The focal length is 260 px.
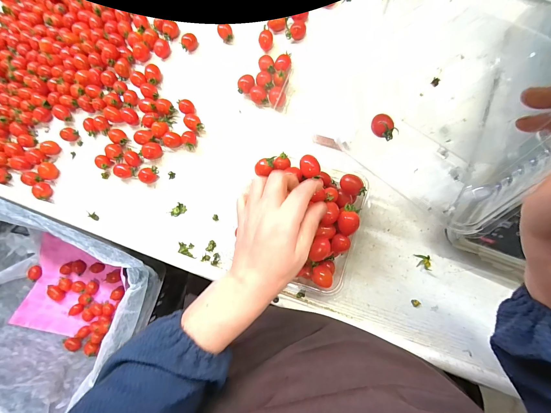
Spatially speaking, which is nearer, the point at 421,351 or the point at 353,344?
the point at 353,344

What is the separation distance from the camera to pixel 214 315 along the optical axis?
25.1 centimetres

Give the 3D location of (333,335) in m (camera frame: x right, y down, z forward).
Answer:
(0.068, 0.152, 0.302)

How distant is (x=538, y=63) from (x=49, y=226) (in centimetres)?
64.2

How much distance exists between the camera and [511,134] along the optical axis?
0.710 ft

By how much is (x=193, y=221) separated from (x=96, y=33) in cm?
40.2

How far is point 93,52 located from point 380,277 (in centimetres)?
62.3

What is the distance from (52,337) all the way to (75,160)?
40.2 cm

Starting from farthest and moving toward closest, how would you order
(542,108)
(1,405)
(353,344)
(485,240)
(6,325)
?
1. (6,325)
2. (1,405)
3. (485,240)
4. (353,344)
5. (542,108)

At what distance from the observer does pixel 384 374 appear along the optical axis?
24.4 centimetres

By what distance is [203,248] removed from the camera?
0.404 m

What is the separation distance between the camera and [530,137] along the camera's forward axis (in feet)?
0.688

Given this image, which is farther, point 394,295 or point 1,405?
point 1,405

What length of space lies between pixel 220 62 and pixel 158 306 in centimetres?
48.9

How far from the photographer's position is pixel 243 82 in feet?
1.392

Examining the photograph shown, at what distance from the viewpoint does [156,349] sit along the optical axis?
9.43 inches

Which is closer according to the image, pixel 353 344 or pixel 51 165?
pixel 353 344

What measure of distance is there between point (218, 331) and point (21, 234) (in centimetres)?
63.6

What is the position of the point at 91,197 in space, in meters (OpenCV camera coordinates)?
(-0.317, -0.015, 0.441)

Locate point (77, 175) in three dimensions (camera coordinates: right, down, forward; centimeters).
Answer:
(-34.9, -5.5, 45.3)

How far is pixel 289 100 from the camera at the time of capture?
0.430 meters

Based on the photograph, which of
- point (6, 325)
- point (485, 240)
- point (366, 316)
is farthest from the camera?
point (6, 325)

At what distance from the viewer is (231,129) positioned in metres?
0.436
